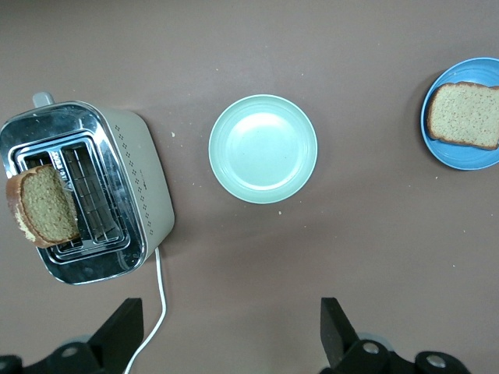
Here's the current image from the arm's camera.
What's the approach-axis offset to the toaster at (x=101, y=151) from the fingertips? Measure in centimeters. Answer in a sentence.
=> The fingertips would come level with the toaster at (x=101, y=151) after a forward move of 23.9 centimeters.
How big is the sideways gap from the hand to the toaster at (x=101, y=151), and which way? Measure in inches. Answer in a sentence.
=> Taken left-right from the claw, the toaster at (x=101, y=151) is located 7.4 inches left.
